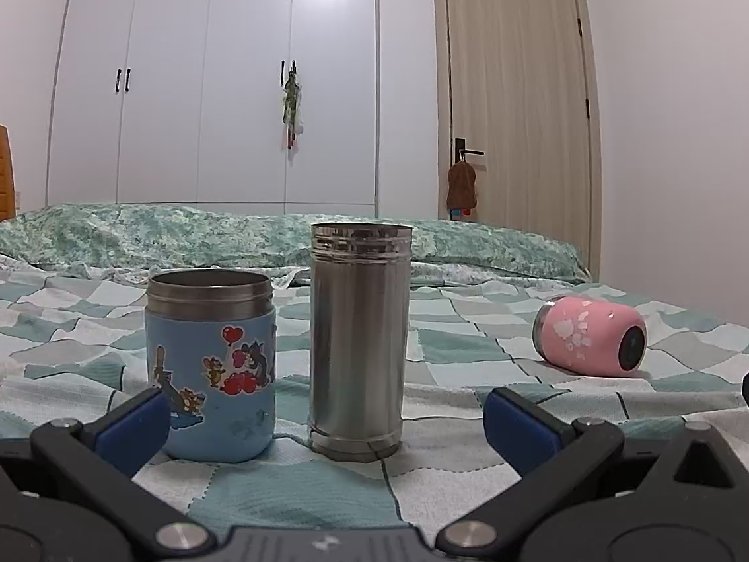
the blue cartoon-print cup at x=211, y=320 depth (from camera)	26.7 centimetres.
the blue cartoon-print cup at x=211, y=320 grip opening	7.6 centimetres.
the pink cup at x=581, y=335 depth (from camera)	45.0 centimetres.
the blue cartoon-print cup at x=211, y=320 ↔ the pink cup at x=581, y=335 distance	37.0 centimetres.
